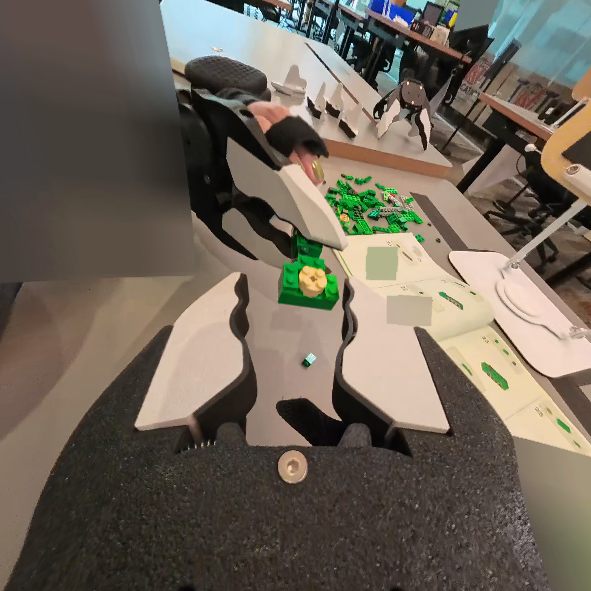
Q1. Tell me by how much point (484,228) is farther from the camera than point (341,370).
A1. Roughly 468 millimeters.

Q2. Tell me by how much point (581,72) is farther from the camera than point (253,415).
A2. Roughly 2662 millimeters.

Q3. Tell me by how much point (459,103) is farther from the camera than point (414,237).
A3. Roughly 3837 millimeters.

